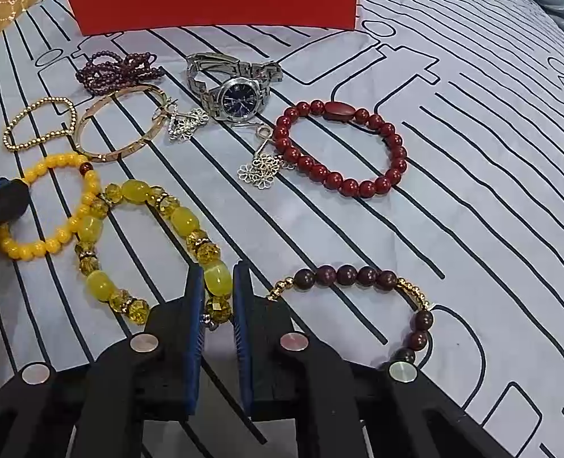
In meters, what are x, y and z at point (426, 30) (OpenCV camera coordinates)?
(0.119, -0.146, 0.224)

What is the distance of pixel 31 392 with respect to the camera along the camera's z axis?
5.1cm

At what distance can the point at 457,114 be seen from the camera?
179mm

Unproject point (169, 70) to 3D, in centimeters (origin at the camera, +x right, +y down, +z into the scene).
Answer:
(-7.0, -10.2, 20.1)

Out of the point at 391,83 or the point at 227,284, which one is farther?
the point at 391,83

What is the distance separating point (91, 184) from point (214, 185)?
0.062 meters

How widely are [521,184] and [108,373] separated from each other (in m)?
0.194

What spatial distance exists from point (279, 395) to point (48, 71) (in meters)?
0.274

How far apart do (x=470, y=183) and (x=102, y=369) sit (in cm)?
16.8

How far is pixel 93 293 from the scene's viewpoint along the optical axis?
0.414 feet

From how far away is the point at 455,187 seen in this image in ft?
0.511

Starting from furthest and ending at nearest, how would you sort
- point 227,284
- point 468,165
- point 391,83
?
point 391,83 > point 468,165 > point 227,284

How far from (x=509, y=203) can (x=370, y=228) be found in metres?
0.079

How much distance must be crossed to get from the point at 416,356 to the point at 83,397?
0.110 meters

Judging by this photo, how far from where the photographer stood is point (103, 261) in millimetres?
137

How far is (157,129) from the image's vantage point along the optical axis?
173 mm

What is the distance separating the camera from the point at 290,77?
0.637ft

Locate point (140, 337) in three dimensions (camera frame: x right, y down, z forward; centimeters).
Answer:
(-3.1, 2.6, 7.4)

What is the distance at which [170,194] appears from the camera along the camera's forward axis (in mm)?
155

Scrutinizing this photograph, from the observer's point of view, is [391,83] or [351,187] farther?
[391,83]

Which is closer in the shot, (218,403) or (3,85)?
(218,403)

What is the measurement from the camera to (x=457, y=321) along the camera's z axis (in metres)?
0.126

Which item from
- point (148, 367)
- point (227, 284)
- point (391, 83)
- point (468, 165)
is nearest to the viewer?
point (148, 367)
